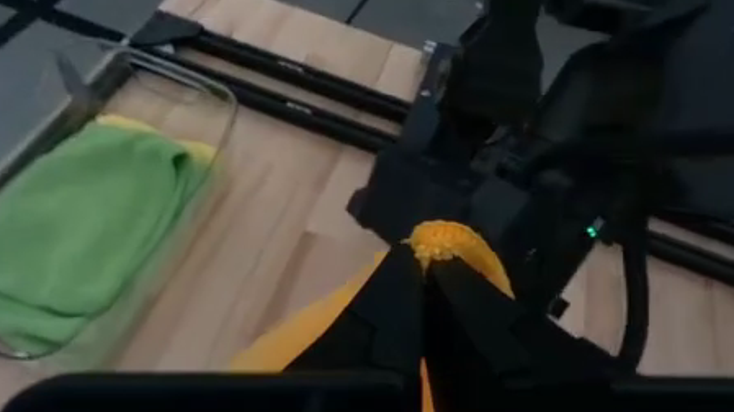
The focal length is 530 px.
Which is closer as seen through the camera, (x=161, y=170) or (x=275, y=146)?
(x=161, y=170)

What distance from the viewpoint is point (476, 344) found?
0.227ft

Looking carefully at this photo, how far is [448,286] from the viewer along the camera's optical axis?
0.086 metres

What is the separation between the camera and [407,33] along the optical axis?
2.047 meters

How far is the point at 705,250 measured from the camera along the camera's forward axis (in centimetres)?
56.0

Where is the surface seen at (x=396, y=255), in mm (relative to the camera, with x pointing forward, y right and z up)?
(101, 6, -9)

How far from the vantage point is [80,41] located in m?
1.739

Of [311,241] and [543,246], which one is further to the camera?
[311,241]

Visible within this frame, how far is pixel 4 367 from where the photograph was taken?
0.405m

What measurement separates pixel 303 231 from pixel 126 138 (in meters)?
0.177

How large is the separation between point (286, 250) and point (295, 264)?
0.60 inches

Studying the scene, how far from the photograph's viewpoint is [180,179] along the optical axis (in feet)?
1.492

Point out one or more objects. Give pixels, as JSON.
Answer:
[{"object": "clear tray", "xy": [214, 128]}]

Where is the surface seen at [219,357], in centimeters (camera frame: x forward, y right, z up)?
(43.4, -11.8, -12.2)

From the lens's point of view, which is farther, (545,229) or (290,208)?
(290,208)

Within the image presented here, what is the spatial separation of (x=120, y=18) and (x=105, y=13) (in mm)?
57

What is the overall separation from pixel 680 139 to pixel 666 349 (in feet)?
1.368

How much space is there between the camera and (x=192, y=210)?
461 mm
